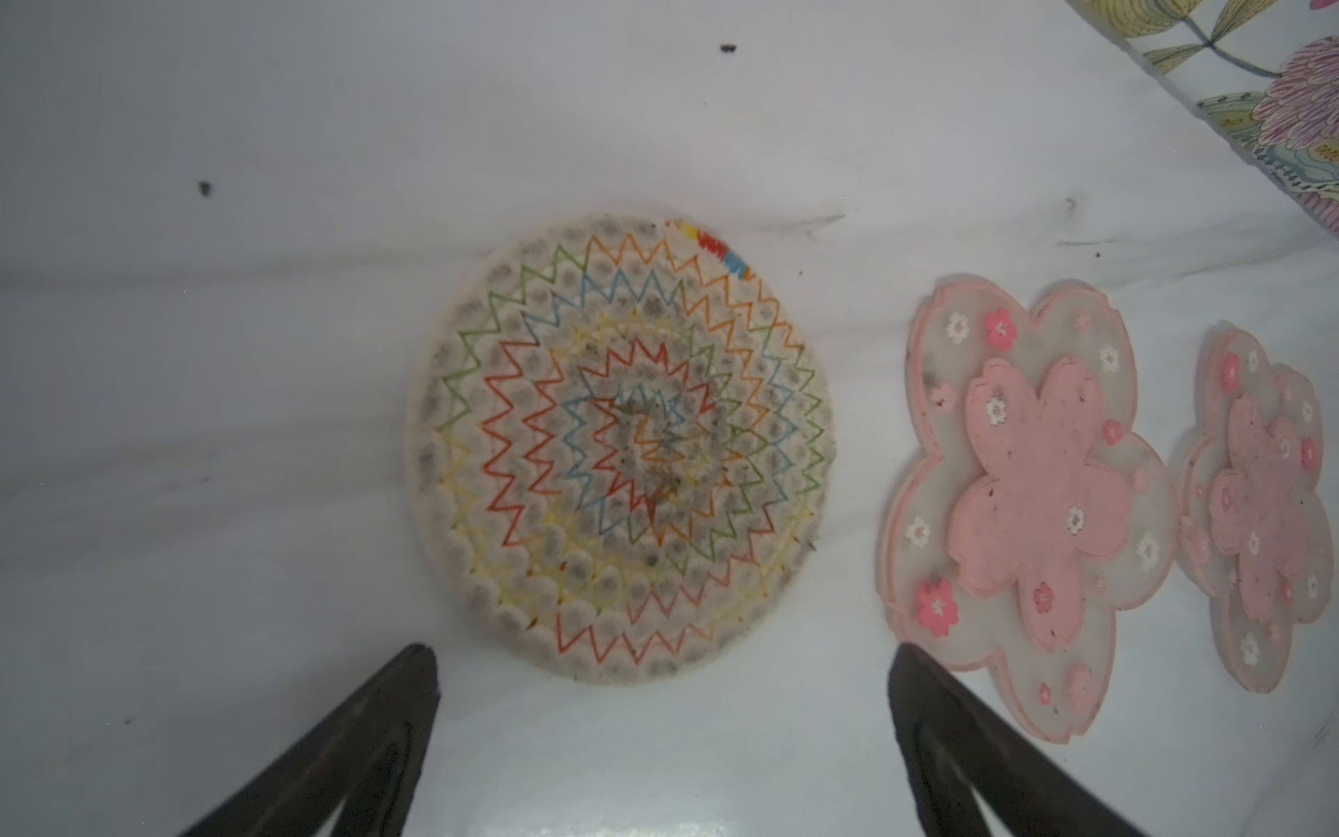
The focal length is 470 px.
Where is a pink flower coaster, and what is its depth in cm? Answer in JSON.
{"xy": [1029, 530], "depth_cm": 16.7}
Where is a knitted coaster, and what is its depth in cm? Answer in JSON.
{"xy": [621, 448], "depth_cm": 11.2}
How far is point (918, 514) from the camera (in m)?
0.148
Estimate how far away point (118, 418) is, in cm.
8.3
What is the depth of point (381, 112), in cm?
10.0
